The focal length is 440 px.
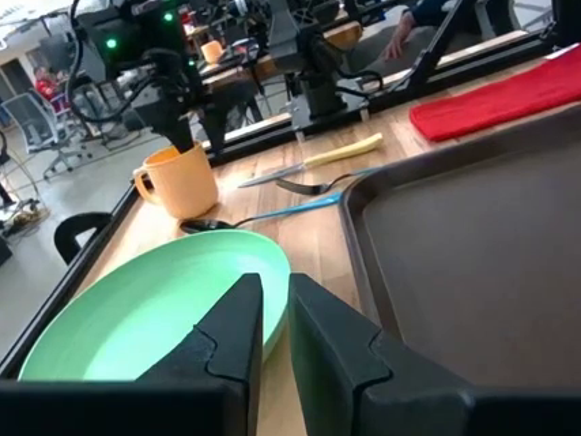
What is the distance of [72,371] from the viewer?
381 mm

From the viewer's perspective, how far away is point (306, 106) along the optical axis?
792 millimetres

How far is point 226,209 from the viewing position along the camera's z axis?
61.6cm

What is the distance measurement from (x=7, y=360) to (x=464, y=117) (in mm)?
602

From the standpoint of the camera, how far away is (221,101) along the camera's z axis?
0.535 metres

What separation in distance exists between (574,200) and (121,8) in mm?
483

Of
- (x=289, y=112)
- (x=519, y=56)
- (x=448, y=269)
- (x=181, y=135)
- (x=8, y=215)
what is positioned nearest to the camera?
(x=448, y=269)

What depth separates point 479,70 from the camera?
0.710 m

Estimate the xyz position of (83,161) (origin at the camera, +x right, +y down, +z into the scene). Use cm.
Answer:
(-246.1, -67.5, 499.6)

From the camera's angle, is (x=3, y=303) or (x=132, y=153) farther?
(x=132, y=153)

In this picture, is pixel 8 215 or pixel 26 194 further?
pixel 26 194

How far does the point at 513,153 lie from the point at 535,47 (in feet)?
1.023

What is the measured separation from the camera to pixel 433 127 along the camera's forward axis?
59.1cm

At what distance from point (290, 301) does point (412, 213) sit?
14.49 inches

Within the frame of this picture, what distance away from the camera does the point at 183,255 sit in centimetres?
47.9

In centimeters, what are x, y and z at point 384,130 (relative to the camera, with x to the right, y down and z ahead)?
(13.5, -12.9, 66.6)

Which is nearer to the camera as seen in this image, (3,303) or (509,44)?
(509,44)

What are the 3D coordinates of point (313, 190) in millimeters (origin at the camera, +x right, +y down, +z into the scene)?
(27, -35, 567)

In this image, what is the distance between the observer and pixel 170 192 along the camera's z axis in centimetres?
57.8

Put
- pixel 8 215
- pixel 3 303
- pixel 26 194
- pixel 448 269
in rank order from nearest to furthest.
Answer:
pixel 448 269 < pixel 3 303 < pixel 8 215 < pixel 26 194

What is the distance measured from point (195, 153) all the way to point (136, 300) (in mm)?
216

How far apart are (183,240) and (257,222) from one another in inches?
4.08

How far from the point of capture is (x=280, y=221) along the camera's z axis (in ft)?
1.737
